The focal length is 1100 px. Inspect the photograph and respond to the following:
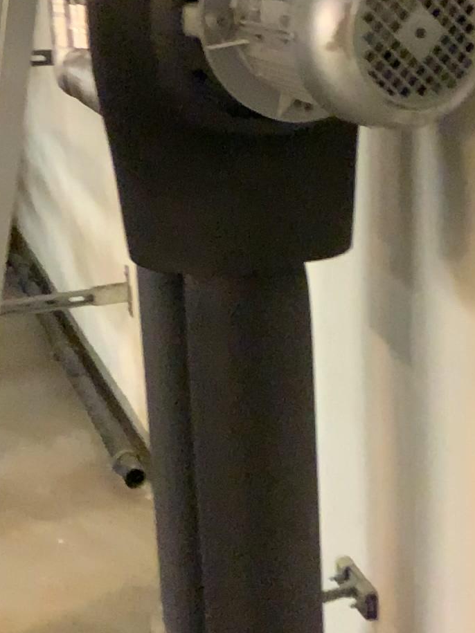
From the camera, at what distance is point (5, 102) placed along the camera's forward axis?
2064mm

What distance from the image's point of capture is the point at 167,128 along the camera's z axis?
44.9 inches

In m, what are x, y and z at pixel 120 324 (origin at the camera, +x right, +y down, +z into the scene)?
(-0.37, 0.03, 3.53)

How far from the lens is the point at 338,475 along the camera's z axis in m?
1.87

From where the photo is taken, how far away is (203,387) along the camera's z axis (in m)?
1.32

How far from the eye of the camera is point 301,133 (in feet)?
3.74

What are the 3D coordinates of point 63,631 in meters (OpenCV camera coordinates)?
(-0.40, 0.73, 2.65)

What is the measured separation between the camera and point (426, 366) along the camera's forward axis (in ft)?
4.88

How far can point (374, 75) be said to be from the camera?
83cm

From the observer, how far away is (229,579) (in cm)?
140

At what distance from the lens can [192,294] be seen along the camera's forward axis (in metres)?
1.24

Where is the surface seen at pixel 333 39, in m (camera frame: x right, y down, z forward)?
(0.07, -0.20, 0.80)
